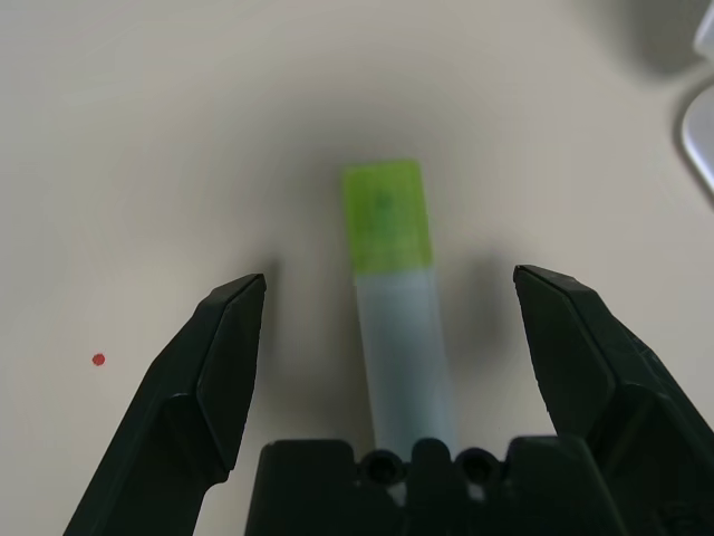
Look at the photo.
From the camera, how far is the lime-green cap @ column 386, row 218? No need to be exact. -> Somewhere near 14 cm.
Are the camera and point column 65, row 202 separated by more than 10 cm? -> yep
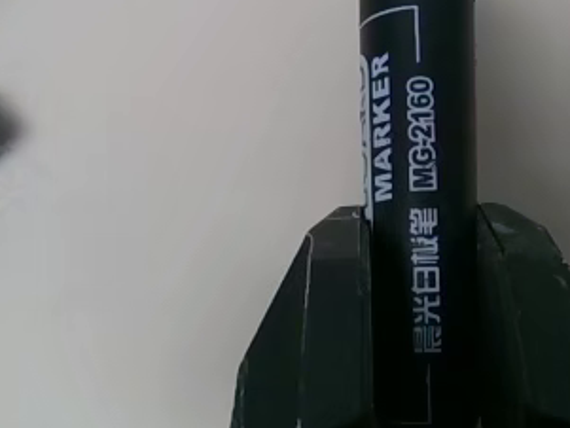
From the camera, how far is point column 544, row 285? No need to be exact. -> Somewhere near 10 cm.
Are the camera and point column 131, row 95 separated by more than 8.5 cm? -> yep
